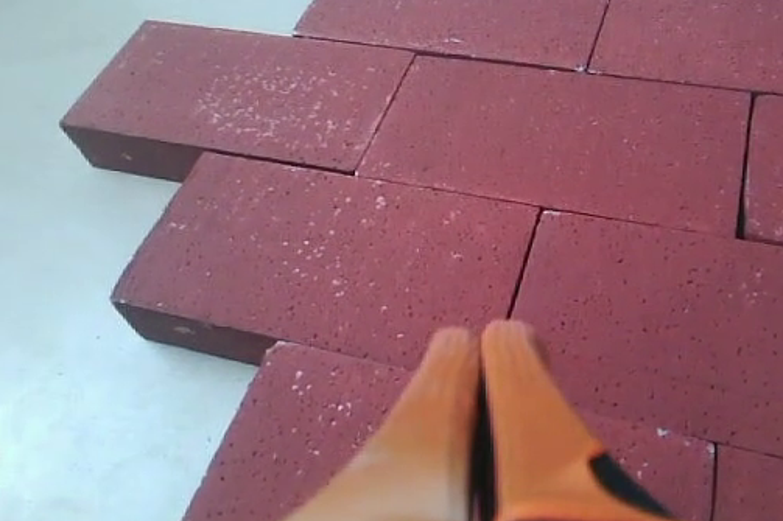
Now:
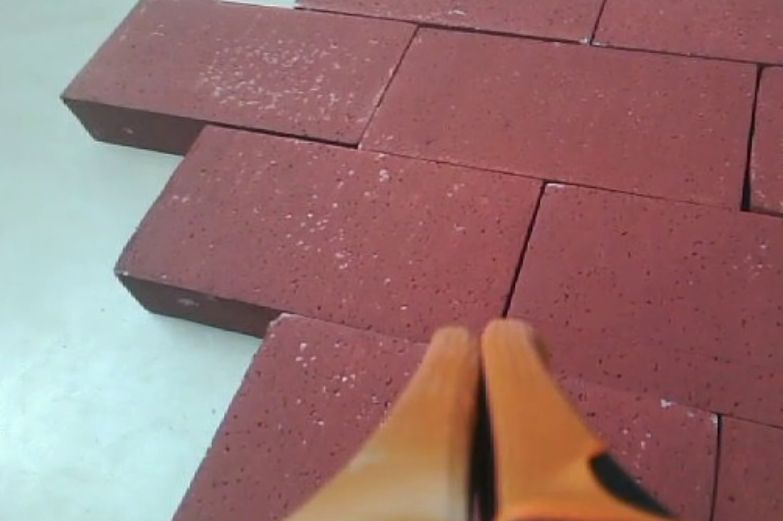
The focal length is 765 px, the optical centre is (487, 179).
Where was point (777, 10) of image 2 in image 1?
[770, 38]
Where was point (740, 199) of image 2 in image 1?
[735, 227]
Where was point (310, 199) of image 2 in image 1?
[307, 227]
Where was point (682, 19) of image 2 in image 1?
[676, 47]
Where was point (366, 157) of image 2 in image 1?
[363, 185]
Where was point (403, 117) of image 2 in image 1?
[401, 144]
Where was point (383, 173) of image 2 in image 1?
[380, 200]
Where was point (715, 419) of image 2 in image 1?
[711, 448]
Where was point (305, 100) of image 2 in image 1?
[303, 127]
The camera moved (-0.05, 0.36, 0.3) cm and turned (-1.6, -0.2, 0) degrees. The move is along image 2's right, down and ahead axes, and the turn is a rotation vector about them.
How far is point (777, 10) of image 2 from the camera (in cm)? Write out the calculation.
Match in image 1: (770, 38)
Lens distortion: small
Corrected for the turn = (770, 38) rotated by (1.6, 0.2, 0) degrees = (775, 16)
Parallax in y = 16 − 10 = 6 px, too small to triangulate
Depth ≈ 52.3 cm
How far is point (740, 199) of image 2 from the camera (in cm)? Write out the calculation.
Match in image 1: (735, 227)
Lens distortion: small
Corrected for the turn = (735, 227) rotated by (1.6, 0.2, 0) degrees = (738, 206)
Parallax in y = 206 − 199 = 7 px, too small to triangulate
Depth ≈ 43.4 cm
